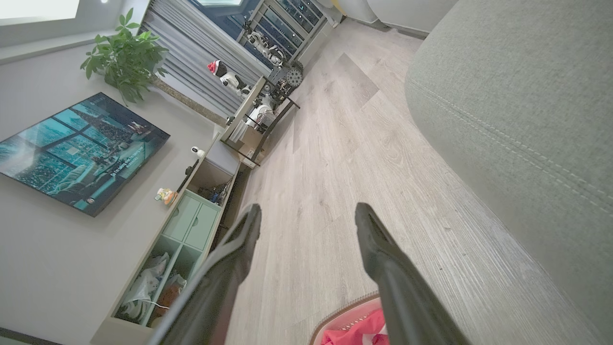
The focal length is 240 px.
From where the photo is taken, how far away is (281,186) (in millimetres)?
1618

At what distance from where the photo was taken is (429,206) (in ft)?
2.102

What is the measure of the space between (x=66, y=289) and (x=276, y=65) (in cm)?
285.3

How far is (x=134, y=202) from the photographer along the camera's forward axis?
6.177 ft

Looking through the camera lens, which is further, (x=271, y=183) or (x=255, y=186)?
(x=255, y=186)

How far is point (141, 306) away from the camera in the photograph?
4.496ft

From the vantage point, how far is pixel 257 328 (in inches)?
38.52

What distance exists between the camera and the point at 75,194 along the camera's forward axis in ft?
5.250

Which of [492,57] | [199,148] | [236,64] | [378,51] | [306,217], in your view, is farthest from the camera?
[236,64]

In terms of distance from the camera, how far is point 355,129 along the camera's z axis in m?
1.217

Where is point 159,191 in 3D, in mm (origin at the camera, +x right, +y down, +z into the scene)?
(-1211, 155, 1976)

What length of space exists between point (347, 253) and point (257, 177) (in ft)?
5.246

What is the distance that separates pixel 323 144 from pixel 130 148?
1.767 m

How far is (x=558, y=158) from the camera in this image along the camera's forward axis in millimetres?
167

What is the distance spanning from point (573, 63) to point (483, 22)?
0.144 metres

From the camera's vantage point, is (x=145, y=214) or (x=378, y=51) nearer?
(x=378, y=51)

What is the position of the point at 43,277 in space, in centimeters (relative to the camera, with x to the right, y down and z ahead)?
(-150.2, 59.2, 130.5)

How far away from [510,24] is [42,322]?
2089mm

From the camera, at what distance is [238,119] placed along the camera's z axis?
219.3 cm

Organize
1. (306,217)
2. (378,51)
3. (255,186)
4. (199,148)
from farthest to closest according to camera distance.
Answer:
(199,148), (255,186), (378,51), (306,217)

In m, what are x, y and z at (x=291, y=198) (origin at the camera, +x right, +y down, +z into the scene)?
(-0.085, 0.148, 1.390)

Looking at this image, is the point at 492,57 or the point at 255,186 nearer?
the point at 492,57

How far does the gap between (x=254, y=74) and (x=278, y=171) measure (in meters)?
2.238
